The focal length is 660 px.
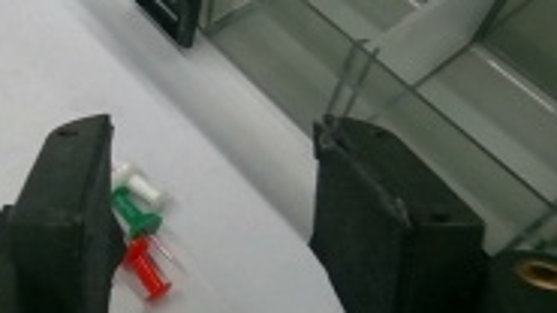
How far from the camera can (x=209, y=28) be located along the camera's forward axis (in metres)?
0.178

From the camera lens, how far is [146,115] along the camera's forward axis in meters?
0.172

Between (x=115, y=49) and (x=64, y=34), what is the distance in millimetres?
16

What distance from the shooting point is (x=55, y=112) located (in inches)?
6.57

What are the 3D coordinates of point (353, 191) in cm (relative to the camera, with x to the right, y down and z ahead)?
(0.9, 0.4, 8.3)

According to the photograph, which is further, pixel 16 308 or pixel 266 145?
pixel 266 145

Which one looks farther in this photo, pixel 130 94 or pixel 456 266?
pixel 130 94

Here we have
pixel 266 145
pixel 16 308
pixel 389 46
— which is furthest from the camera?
pixel 266 145

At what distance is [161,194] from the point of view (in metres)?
0.158

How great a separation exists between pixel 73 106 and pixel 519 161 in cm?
11.8

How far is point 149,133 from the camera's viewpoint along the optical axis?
0.554ft

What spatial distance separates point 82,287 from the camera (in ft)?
0.238

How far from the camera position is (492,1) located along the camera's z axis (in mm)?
184

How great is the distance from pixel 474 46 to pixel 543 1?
0.026 metres

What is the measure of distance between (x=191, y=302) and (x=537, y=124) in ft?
0.350

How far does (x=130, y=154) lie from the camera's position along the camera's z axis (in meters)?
0.165

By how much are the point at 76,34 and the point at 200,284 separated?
8.2 cm

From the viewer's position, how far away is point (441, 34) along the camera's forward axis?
17.1 centimetres

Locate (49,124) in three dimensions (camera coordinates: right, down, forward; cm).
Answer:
(-6.0, -0.8, 16.5)

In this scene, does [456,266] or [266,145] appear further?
[266,145]

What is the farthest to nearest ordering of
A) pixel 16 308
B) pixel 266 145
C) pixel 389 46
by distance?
pixel 266 145 > pixel 389 46 > pixel 16 308

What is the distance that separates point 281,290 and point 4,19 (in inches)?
4.33

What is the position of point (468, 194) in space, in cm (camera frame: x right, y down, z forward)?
(3.6, 0.7, 13.7)
